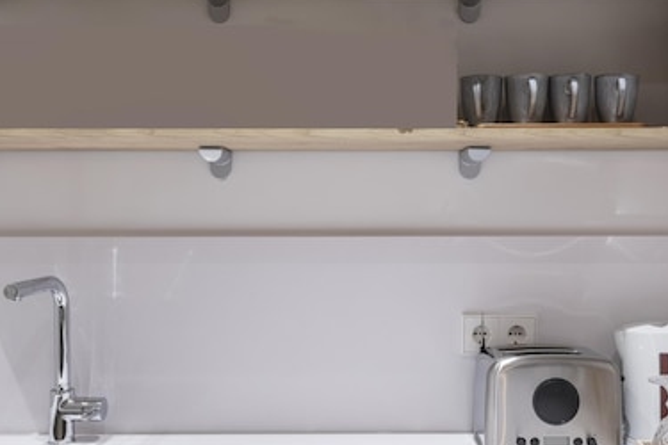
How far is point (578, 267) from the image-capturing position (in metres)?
1.82

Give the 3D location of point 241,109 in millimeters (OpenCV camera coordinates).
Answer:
(-169, -207, 1606)

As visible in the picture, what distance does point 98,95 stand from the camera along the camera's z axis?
1.61 metres

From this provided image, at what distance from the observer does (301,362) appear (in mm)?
1826

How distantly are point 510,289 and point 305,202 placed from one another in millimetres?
460

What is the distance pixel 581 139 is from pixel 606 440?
545 millimetres

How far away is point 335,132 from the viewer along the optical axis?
1.55m

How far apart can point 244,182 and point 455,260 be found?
1.52ft

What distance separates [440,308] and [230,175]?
0.52 m

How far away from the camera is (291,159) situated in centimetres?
184

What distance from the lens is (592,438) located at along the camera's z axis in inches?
62.7

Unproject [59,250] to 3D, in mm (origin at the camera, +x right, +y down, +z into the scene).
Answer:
(-562, 56, 1823)

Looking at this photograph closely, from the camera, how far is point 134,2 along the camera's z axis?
6.08 ft

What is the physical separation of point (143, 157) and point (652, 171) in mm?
1064

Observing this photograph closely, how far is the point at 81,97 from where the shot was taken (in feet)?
5.28

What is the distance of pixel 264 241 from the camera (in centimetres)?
182

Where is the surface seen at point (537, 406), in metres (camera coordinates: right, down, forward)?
(0.37, 0.33, 1.59)

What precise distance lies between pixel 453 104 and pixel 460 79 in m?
0.12
